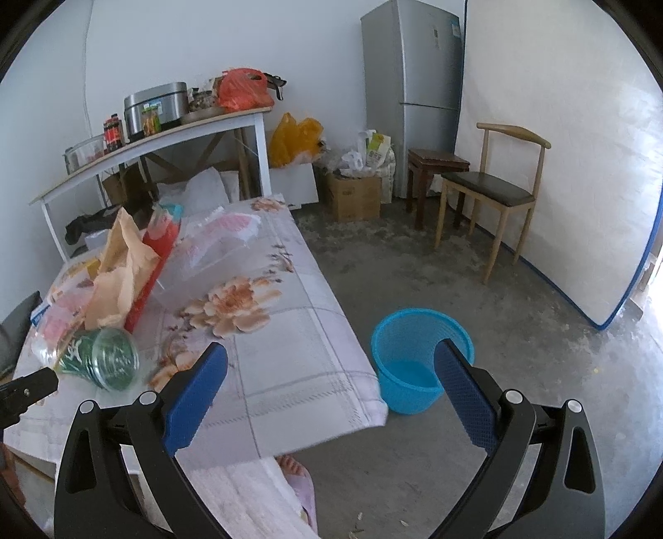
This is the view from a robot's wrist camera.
farther from camera: the surface at x=216, y=326 or the surface at x=337, y=370? Use a full sentence.
Given the surface at x=216, y=326 and the surface at x=337, y=370, the farther one from the lens is the surface at x=216, y=326.

Tell which is farther away: the surface at x=347, y=392 or the surface at x=181, y=184. Use a full sentence.
Between the surface at x=347, y=392 and the surface at x=181, y=184, the object deeper in the scene is the surface at x=181, y=184.

the surface at x=233, y=457 vs the surface at x=442, y=289, which is further away
Use a full sentence.
Of the pair the surface at x=233, y=457 and the surface at x=442, y=289, the one farther out is the surface at x=442, y=289.

What is the true 3D distance from the surface at x=347, y=392 to the surface at x=216, y=326, in mm? Use a full sentence.
The real-world distance between the surface at x=347, y=392 and the surface at x=216, y=326 is approximately 168 mm.

how far away is the surface at x=442, y=289 from the surface at x=233, y=457
Measure in mm. Use a full sentence.
The 3D distance between the surface at x=233, y=457 and the surface at x=442, y=289 comes to 1037 mm.

